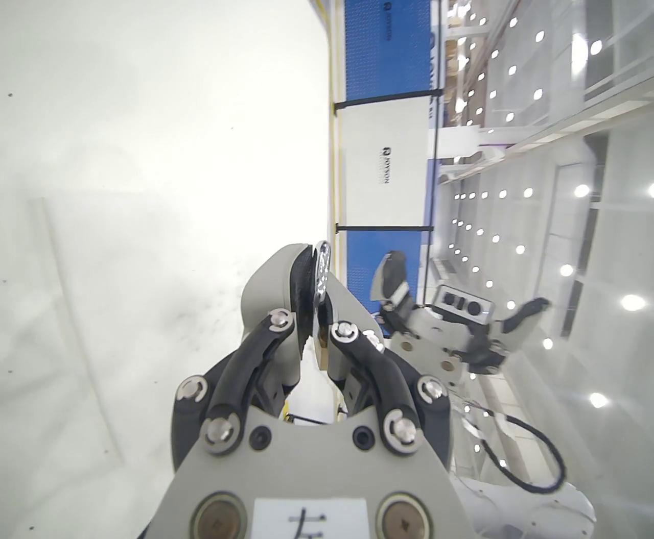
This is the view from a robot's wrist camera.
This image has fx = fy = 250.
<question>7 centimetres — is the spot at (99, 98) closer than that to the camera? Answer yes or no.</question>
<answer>no</answer>
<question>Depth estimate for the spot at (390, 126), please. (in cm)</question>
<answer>about 256.1 centimetres</answer>
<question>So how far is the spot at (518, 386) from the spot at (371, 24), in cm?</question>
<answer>about 1021.5 centimetres</answer>
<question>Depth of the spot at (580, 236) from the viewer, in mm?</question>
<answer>about 6100 millimetres</answer>
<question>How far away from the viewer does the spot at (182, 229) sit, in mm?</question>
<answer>about 207 millimetres</answer>
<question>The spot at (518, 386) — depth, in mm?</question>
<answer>about 7616 millimetres</answer>
